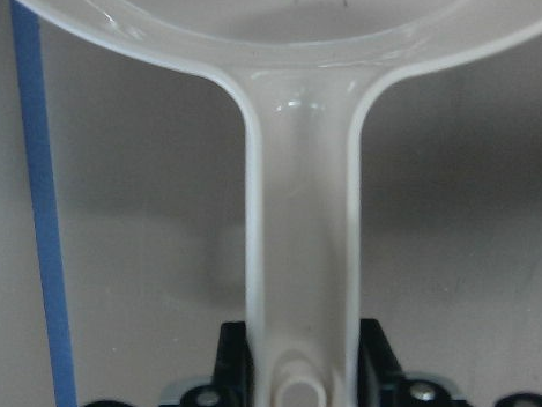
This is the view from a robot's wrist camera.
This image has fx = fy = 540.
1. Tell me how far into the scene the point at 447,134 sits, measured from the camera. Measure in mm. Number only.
219
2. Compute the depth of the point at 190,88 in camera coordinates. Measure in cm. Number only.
21.1
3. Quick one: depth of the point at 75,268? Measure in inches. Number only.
9.0
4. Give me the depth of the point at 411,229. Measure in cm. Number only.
22.9
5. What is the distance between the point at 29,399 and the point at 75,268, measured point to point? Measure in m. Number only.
0.070
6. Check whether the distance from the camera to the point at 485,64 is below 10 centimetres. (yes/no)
No
